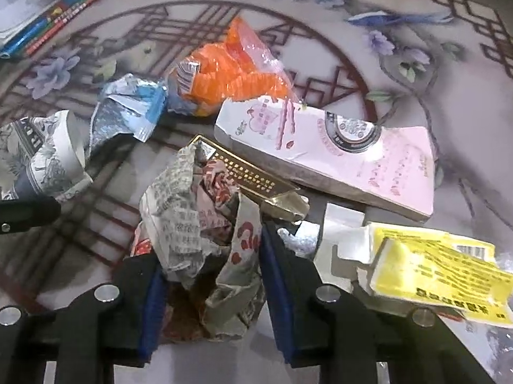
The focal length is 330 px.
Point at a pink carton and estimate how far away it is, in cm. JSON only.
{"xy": [332, 151], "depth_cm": 20.0}
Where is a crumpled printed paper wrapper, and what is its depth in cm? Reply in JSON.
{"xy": [205, 220], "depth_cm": 9.7}
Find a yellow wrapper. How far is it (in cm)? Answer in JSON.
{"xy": [438, 268], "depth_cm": 14.3}
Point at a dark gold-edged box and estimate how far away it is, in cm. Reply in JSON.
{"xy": [247, 172], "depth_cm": 19.4}
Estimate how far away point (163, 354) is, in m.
0.173
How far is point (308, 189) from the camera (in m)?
0.234
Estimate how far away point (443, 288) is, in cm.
13.7
